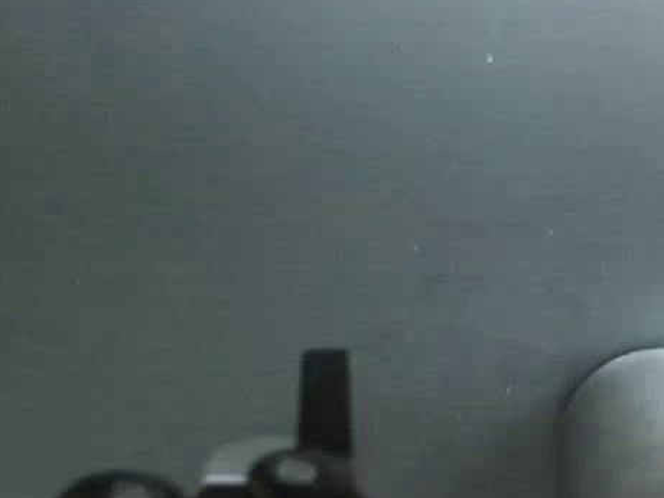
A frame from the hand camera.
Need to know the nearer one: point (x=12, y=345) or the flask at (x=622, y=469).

The flask at (x=622, y=469).

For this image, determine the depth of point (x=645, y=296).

Roughly 50.2 cm.

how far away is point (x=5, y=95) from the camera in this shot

Roughly 55.5 cm.

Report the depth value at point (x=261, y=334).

Roughly 55.0 cm.

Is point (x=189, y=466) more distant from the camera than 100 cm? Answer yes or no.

No.

